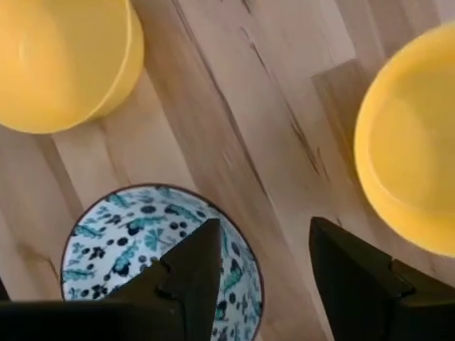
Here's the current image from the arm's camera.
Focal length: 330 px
> If the white blue-green-patterned ceramic mini bowl at (x=142, y=219) is the target, which direction of camera turn would correct the aim, right or left?
Left
> Would rotating the camera to the right push the white blue-green-patterned ceramic mini bowl at (x=142, y=219) further from the centre of view?
Yes
> If you stood in front of the camera, facing it, which way, right or left, would you turn your head to look straight at the yellow bowl at (x=454, y=135)?
Left
